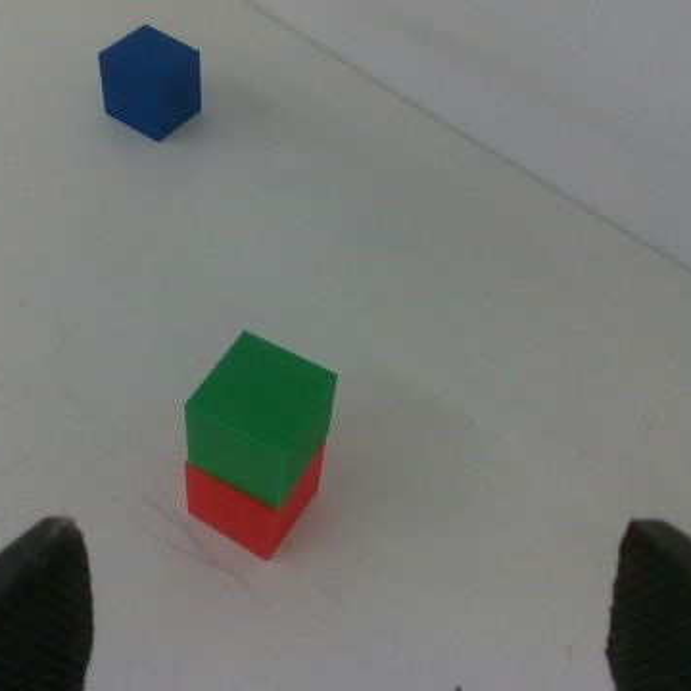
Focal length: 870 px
Sorting the blue cube at <152, 83> and the green cube at <258, 417> by pixel x in ascending order, which comes first, the blue cube at <152, 83> or the green cube at <258, 417>? the blue cube
With the origin at the green cube at <258, 417> and x increasing to the left in the image, is the blue cube at <152, 83>'s x coordinate negative or positive? positive
For a loop over y counting up from 0 in top-left-origin pixel coordinates, which is reached first, the green cube at <258, 417> or the blue cube at <152, 83>? the blue cube
